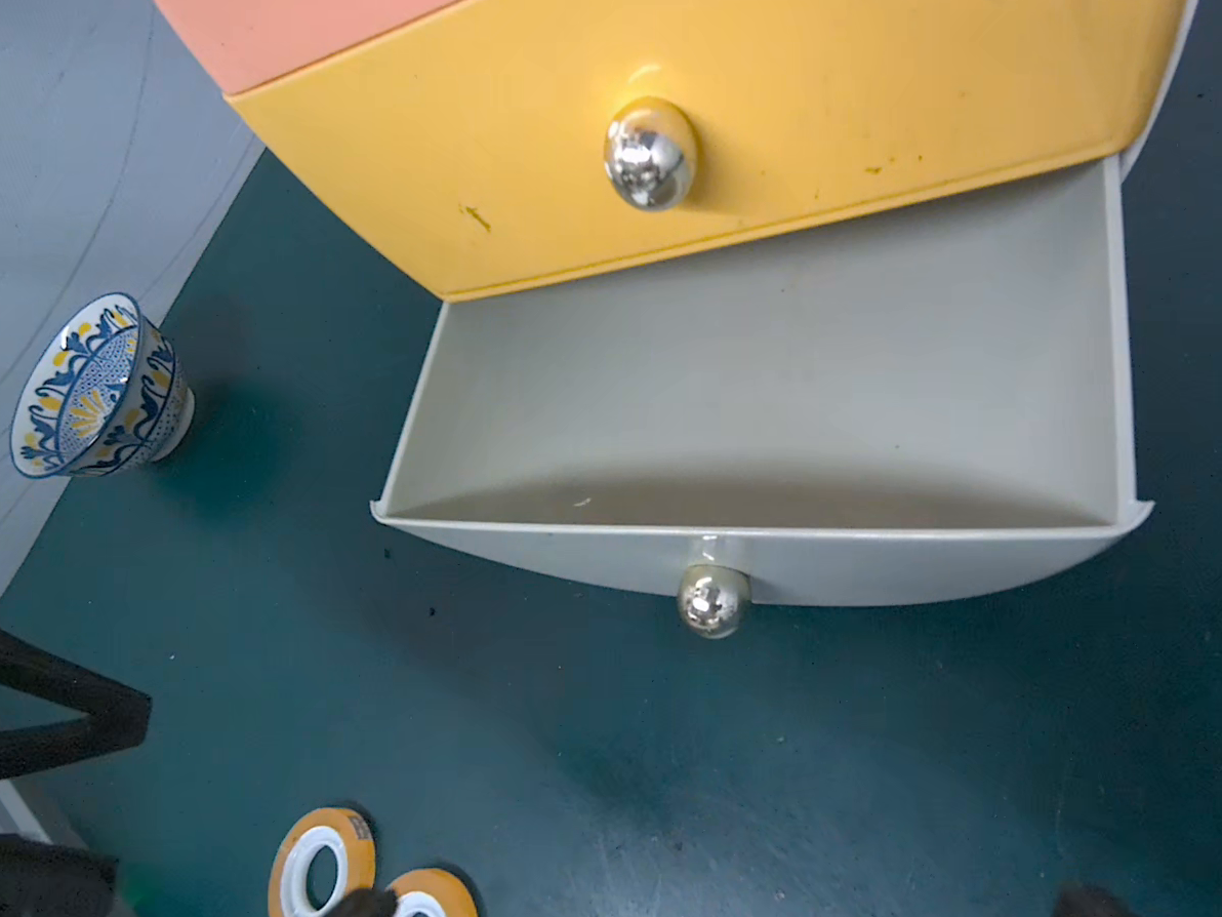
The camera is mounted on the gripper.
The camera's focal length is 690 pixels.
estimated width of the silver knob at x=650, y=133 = 22 mm
